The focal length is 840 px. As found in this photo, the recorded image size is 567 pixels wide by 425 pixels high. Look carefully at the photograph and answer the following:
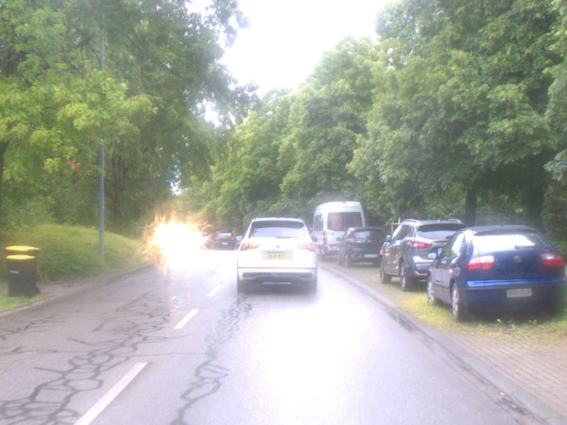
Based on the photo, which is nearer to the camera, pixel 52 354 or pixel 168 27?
pixel 52 354

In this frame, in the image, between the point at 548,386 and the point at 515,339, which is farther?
the point at 515,339

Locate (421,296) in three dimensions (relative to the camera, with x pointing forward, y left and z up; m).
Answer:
(17.11, -2.83, -1.64)

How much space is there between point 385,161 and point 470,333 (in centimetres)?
1760

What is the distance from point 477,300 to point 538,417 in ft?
19.5

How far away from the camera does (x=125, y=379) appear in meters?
8.23

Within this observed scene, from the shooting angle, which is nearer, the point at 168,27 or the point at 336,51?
the point at 168,27

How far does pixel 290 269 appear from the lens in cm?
1781

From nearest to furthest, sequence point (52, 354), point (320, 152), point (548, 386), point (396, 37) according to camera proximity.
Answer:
point (548, 386)
point (52, 354)
point (396, 37)
point (320, 152)

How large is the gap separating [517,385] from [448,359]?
1.79 meters

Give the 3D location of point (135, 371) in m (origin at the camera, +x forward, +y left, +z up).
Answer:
(8.55, 1.50, -1.54)

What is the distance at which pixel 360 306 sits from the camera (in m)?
15.6

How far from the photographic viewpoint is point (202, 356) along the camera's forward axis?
31.4 ft

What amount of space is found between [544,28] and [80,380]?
21127 millimetres

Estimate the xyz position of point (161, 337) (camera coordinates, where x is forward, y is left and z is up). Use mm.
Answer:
(11183, 1615, -1582)

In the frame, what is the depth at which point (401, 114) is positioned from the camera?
106 feet

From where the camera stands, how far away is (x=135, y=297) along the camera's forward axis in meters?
18.3

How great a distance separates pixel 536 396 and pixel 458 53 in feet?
65.8

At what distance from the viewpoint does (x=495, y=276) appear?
12.3 m

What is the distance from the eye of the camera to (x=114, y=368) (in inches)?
349

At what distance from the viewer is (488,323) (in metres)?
12.3

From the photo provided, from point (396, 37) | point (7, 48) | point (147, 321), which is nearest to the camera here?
point (147, 321)

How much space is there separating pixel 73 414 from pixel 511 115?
20.2 m
